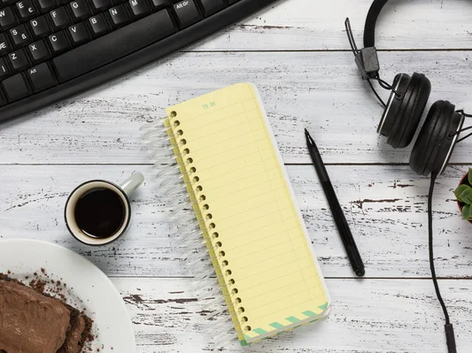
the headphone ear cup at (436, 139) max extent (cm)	7
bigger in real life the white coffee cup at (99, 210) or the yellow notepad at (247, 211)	yellow notepad
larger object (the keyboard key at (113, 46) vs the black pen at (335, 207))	black pen
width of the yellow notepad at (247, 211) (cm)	9
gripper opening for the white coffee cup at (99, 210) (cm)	6
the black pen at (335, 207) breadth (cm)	1
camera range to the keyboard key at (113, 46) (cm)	78
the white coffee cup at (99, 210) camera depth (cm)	80
